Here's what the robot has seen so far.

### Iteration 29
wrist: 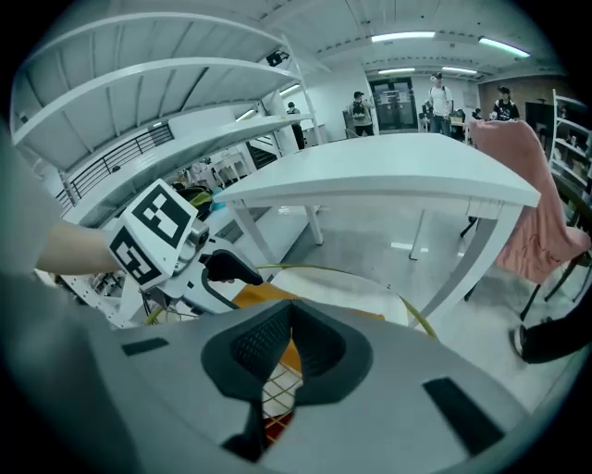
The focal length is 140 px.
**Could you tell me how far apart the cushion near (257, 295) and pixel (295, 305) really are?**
25 cm

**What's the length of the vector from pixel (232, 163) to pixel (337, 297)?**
398 cm

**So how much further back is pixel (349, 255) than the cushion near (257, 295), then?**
70 cm

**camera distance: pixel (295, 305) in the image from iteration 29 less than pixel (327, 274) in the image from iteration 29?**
Yep

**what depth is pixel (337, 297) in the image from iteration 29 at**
36 cm


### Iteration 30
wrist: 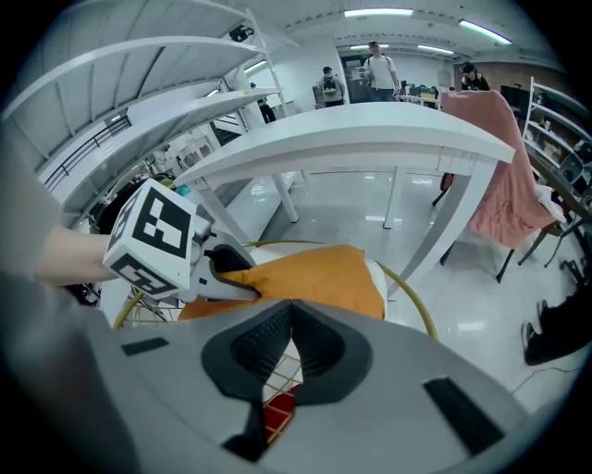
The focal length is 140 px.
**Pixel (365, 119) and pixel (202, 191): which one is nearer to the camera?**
Pixel (365, 119)

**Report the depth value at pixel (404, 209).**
93 cm

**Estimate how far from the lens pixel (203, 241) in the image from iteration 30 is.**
15 cm

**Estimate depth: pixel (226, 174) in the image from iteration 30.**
32 cm

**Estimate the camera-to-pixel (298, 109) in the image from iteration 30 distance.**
345 cm

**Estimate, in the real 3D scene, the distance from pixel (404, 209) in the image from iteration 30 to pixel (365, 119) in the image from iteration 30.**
108 cm

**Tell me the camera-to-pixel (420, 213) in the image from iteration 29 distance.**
105 cm

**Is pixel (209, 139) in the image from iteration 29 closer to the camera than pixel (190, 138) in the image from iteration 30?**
Yep

